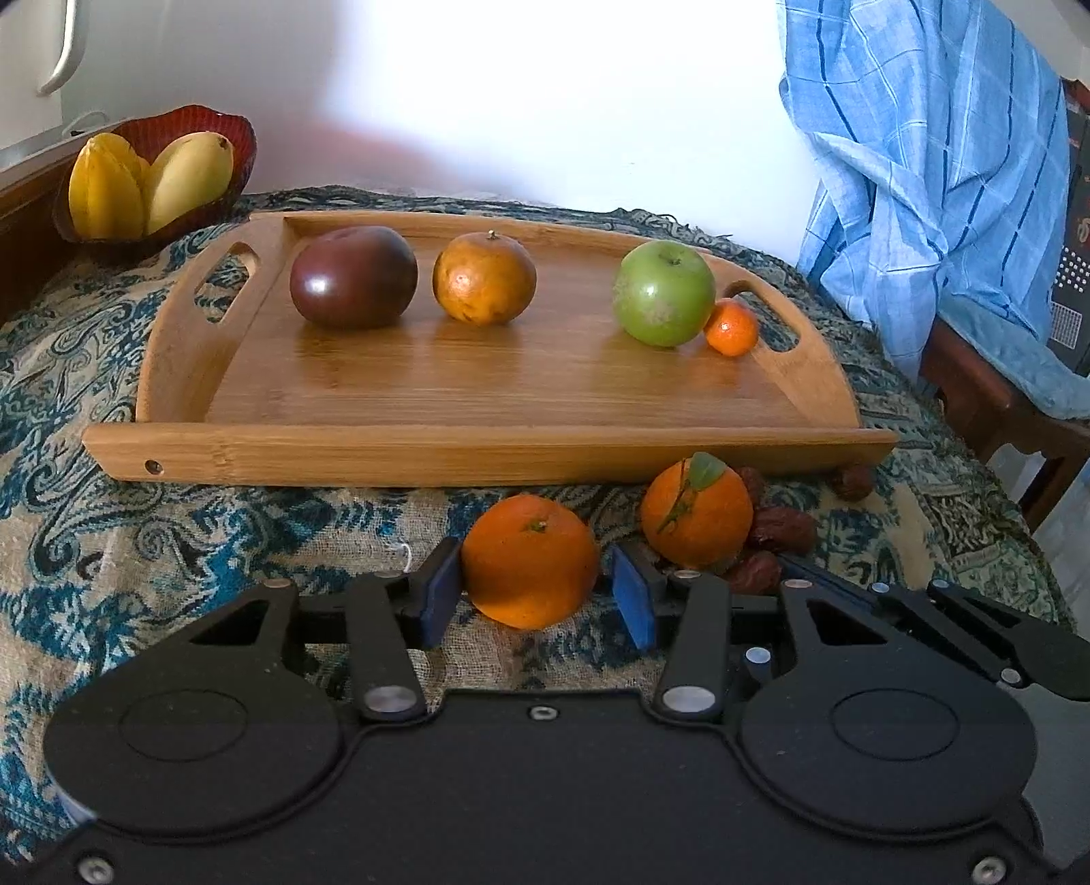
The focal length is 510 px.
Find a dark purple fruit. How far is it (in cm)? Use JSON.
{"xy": [353, 278], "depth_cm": 21.8}
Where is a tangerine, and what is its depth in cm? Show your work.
Pixel: (528, 554)
Edges: (468, 532), (589, 593)
Apparent size = √((589 − 468)² + (593 − 532)²) = 136 px
True size ≈ 3.8 cm
Distance = focal length × true size / apparent size = 510 × 3.8 / 136 = 14.2 cm
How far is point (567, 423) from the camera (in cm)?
22.0
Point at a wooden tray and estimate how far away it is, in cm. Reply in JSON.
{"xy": [255, 397], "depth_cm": 19.3}
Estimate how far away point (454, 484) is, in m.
0.182
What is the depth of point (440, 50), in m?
0.485
